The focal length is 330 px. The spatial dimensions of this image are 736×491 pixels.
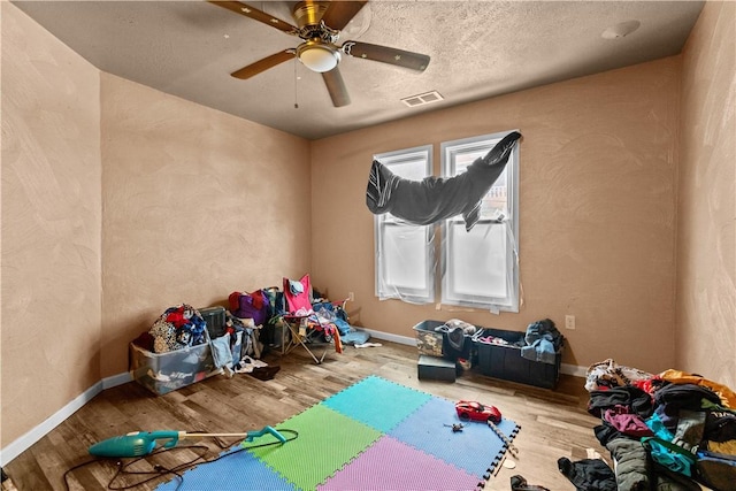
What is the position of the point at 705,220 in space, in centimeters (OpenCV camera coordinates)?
(197, -15, 191)

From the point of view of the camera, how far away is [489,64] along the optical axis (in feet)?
8.43

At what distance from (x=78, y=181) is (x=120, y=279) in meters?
0.84

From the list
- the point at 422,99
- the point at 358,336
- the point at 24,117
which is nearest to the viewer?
the point at 24,117

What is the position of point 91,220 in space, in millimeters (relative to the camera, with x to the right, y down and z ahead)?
(-2152, -197, 2541)

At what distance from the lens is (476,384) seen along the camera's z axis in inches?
110

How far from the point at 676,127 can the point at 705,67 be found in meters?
0.66

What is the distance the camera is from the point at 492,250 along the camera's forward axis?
130 inches

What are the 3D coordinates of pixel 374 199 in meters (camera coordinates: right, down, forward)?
(0.07, -0.53, 3.73)

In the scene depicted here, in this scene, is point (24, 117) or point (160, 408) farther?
point (160, 408)

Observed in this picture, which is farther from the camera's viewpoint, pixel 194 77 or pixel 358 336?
pixel 358 336

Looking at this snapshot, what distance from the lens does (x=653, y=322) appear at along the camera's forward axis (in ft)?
8.46

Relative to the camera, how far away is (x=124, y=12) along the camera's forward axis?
1960 millimetres

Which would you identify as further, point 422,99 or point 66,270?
point 422,99

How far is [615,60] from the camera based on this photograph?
8.23ft

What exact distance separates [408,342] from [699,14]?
350 cm

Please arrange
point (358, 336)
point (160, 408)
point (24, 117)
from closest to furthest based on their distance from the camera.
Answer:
point (24, 117) < point (160, 408) < point (358, 336)

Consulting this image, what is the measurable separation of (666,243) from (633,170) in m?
0.62

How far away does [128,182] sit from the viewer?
2811 millimetres

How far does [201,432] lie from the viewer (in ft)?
6.96

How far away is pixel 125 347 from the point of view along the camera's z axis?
2.83 m

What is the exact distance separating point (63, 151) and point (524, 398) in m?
3.84

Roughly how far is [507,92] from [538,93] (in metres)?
0.27
